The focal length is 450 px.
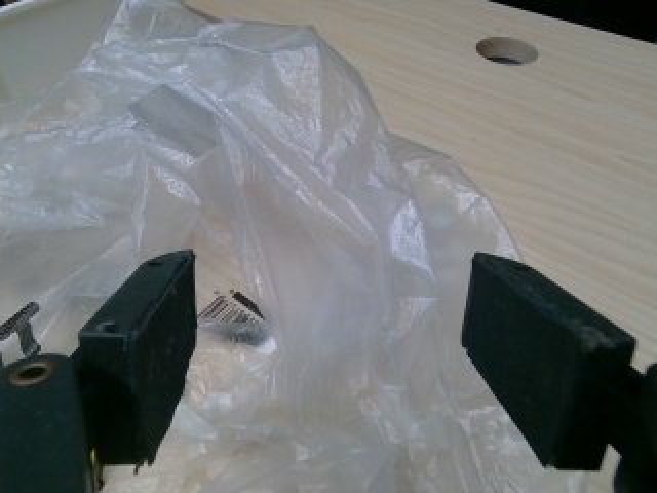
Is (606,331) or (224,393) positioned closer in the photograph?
(606,331)

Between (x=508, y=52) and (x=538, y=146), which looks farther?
(x=508, y=52)

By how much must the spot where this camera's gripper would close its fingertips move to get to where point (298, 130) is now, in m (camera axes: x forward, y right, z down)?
(0.058, -0.010, -0.051)

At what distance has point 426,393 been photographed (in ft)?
0.543

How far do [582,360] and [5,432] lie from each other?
0.256 ft

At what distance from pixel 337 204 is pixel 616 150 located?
22.3 cm

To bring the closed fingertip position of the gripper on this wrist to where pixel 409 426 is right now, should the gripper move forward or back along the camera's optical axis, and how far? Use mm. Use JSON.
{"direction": "forward", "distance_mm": 49}

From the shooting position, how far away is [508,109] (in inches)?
12.90

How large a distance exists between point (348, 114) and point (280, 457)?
135 millimetres

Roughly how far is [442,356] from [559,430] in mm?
96

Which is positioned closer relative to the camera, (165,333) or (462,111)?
(165,333)

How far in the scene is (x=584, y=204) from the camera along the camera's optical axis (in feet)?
0.873

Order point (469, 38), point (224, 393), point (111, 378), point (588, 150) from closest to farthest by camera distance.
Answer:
1. point (111, 378)
2. point (224, 393)
3. point (588, 150)
4. point (469, 38)

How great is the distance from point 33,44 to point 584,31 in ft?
1.446

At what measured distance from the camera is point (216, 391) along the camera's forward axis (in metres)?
0.183

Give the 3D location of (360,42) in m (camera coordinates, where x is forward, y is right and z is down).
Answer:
(0.396, 0.027, -0.180)

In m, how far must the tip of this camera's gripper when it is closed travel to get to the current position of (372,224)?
0.069

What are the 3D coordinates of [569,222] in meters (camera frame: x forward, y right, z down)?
(0.256, 0.131, -0.013)

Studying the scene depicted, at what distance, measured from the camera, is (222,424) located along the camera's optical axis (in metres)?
0.174

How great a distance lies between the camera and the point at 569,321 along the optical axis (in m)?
0.073

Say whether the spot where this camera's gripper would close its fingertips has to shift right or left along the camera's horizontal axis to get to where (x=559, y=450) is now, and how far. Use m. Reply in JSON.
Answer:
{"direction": "right", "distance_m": 0.039}

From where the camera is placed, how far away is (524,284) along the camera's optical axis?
8.8cm

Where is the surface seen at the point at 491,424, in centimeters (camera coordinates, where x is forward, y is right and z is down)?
(16.0, 5.6, 6.1)

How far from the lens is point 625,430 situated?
0.069 m

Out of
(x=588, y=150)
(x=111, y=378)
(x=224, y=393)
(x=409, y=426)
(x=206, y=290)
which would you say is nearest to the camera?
(x=111, y=378)

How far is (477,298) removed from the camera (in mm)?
98

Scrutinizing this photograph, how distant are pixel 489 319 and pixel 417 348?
3.14 inches
